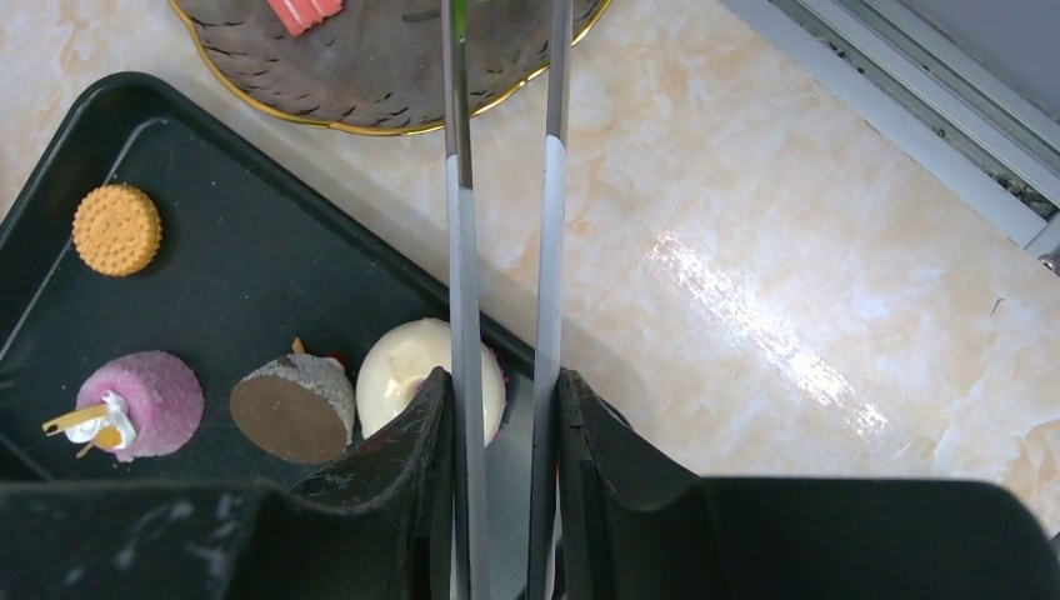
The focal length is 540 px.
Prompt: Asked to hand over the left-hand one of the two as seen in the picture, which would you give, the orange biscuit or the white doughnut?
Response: the orange biscuit

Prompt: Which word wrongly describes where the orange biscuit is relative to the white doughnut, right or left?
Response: right

